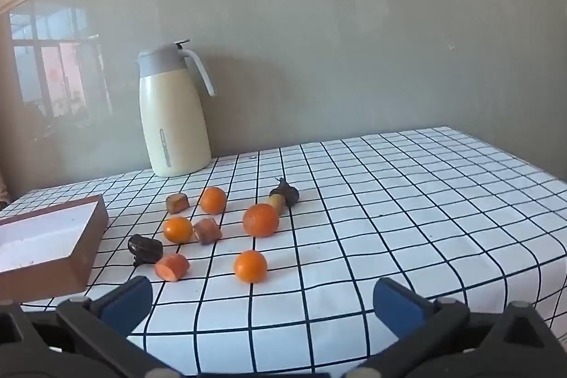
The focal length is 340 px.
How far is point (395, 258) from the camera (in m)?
0.309
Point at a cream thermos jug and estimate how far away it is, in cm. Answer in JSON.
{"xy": [172, 116], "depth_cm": 62.8}
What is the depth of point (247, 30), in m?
0.679
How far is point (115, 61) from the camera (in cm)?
69.8
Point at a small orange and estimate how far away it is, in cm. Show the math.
Pixel: (250, 265)
Opposite edges: (233, 266), (267, 266)
Size in the image = 267 − 233 = 34 px
Physical size ≈ 3.1 cm
Depth = focal length × physical size / size in the image = 340 × 3.1 / 34 = 31.0 cm
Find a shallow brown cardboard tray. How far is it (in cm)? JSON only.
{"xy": [65, 275], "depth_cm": 31.6}
